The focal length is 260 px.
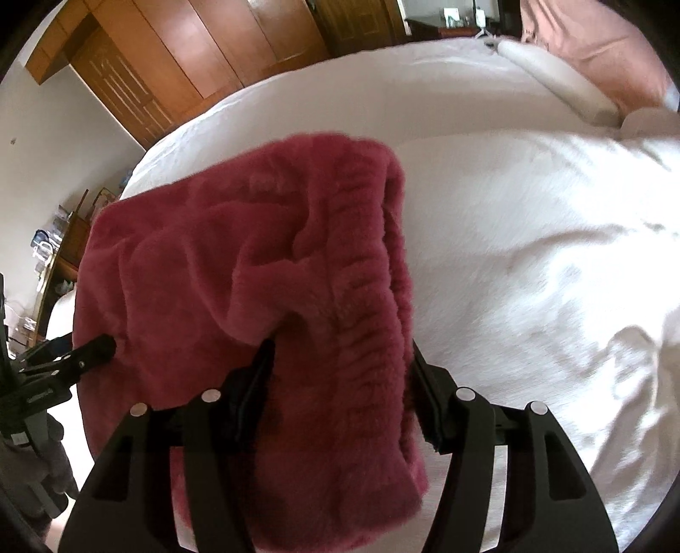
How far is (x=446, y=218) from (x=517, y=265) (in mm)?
69

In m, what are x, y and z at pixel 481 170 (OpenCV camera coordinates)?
(0.134, -0.102, 0.201)

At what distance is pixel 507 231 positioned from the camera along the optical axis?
0.576ft

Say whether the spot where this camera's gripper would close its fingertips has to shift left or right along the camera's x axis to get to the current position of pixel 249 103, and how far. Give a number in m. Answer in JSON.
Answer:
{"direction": "left", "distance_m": 0.343}

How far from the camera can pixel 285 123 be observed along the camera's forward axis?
637mm

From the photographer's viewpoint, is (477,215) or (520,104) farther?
(520,104)

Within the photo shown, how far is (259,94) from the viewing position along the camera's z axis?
832 millimetres

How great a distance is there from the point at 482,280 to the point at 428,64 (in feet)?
2.842

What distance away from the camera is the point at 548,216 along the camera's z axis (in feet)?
0.540

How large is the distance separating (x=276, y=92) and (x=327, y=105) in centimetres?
34.1

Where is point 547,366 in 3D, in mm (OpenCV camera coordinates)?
(146, 60, 130)

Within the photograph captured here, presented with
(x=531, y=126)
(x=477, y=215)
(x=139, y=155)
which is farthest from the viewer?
(x=139, y=155)

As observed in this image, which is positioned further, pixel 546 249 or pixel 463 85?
pixel 463 85

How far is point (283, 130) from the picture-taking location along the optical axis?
0.621 metres

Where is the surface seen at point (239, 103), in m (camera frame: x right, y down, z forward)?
(-0.408, -0.737, 0.855)

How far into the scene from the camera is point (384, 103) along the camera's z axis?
0.557 m

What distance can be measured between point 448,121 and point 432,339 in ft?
1.752

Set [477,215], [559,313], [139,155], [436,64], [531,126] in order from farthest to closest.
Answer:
[139,155]
[436,64]
[531,126]
[477,215]
[559,313]

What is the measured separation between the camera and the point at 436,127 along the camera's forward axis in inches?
18.63

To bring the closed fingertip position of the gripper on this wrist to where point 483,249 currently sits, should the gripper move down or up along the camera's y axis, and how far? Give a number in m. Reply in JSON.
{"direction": "up", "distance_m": 0.060}

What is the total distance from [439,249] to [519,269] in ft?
0.216

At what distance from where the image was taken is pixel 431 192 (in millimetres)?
209

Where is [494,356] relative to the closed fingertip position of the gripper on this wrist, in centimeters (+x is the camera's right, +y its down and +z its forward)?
(10.5, 1.5, 1.7)

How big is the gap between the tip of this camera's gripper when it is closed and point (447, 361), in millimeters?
79

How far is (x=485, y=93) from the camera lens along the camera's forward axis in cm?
48.1

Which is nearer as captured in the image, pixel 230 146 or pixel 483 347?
pixel 483 347

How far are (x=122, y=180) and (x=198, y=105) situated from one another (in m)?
1.266
